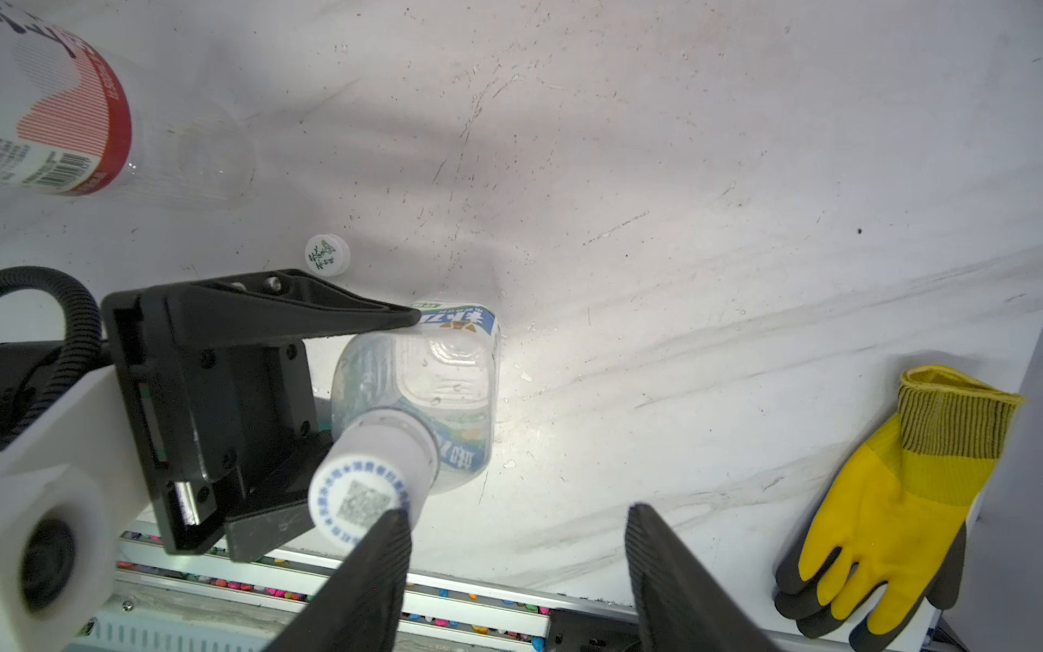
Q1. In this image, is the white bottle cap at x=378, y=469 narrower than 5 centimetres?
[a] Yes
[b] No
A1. a

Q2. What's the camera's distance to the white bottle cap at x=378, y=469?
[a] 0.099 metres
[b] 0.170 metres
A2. a

